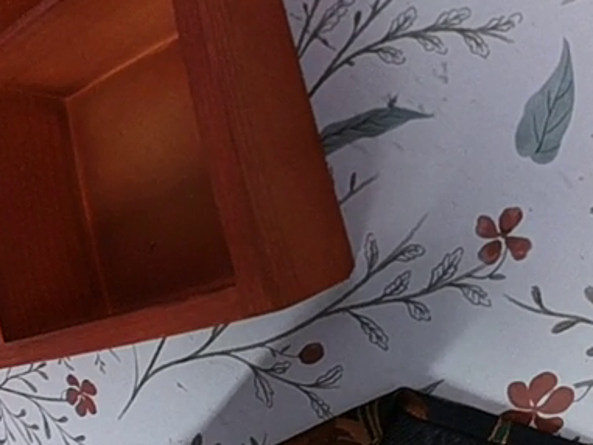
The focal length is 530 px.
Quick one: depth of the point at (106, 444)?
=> 7.3 inches
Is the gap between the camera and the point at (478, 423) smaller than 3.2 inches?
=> no
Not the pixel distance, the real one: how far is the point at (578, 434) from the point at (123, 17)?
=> 6.6 inches
